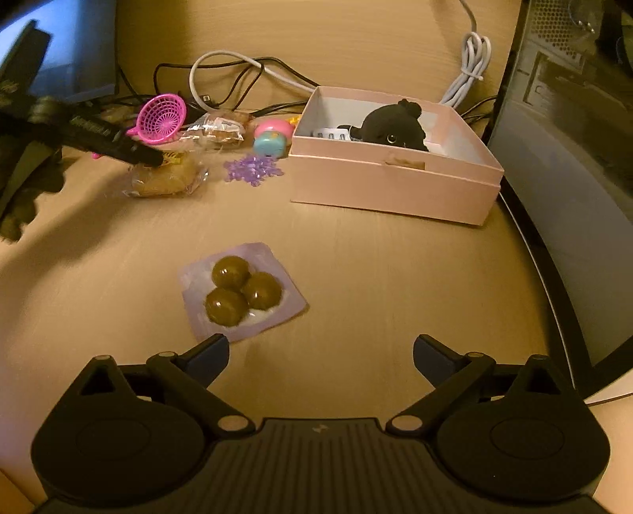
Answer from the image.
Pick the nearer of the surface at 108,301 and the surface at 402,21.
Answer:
Comparing the surface at 108,301 and the surface at 402,21, the smaller distance from the camera belongs to the surface at 108,301.
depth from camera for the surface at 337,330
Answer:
The distance between the lens and the surface at 337,330 is 0.211 m.
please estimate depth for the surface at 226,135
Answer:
The picture puts the surface at 226,135 at a depth of 0.355 m.
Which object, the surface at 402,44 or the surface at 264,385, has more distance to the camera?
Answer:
As for the surface at 402,44 and the surface at 264,385, the farther away is the surface at 402,44.
